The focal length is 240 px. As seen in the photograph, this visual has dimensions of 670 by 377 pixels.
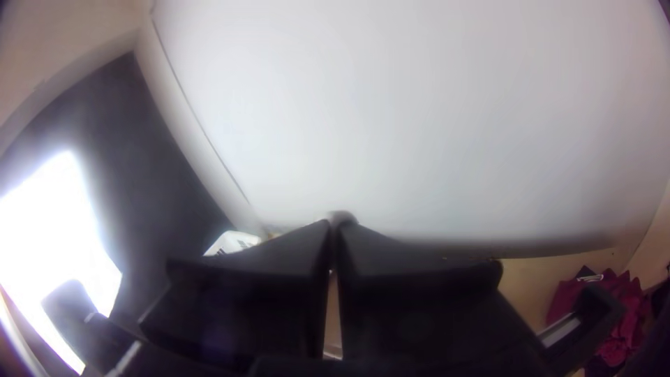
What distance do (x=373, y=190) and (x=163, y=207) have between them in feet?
4.705

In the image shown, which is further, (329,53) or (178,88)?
(178,88)

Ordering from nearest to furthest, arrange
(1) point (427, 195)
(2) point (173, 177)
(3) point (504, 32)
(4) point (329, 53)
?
(3) point (504, 32)
(4) point (329, 53)
(1) point (427, 195)
(2) point (173, 177)

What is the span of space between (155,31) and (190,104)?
45.0cm

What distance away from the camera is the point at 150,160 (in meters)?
1.224

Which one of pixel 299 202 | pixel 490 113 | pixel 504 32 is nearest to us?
pixel 504 32

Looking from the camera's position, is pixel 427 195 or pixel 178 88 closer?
pixel 427 195

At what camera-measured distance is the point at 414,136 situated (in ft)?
1.681

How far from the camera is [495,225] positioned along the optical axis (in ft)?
1.716

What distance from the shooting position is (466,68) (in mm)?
373

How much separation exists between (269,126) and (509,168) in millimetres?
679

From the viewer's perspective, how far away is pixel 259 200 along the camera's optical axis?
1.030m

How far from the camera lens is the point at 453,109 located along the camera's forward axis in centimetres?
43.2

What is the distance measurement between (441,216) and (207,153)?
1039mm

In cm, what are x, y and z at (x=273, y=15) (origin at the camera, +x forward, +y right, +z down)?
(49.9, -15.2, -35.5)

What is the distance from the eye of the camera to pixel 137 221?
1.140 meters

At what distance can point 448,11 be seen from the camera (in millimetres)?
329

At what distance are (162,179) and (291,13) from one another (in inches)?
55.54

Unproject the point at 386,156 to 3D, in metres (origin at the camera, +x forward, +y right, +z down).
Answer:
(0.579, 0.126, -0.010)

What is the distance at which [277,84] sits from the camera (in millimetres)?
624

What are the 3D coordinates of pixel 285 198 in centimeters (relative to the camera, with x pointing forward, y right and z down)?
(91.3, -19.7, 15.0)

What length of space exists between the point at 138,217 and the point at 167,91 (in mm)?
859
